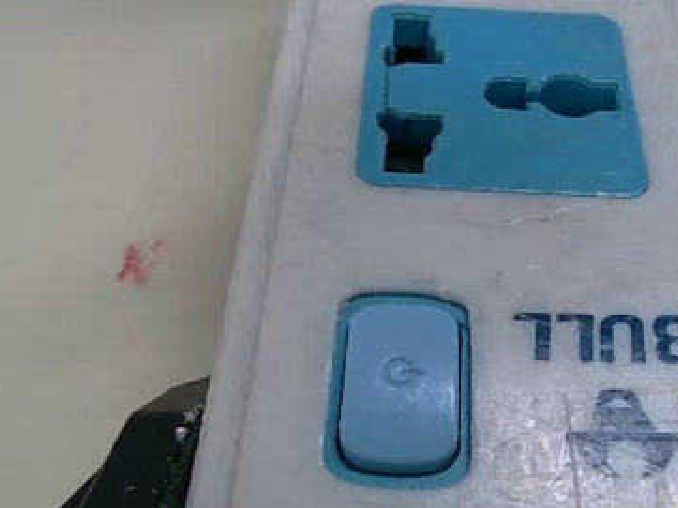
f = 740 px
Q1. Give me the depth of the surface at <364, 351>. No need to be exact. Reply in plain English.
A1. The camera is 68 mm from the surface at <364, 351>.

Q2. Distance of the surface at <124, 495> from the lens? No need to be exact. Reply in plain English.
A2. The camera is 63 mm from the surface at <124, 495>.

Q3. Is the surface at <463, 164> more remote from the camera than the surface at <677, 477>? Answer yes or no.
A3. Yes

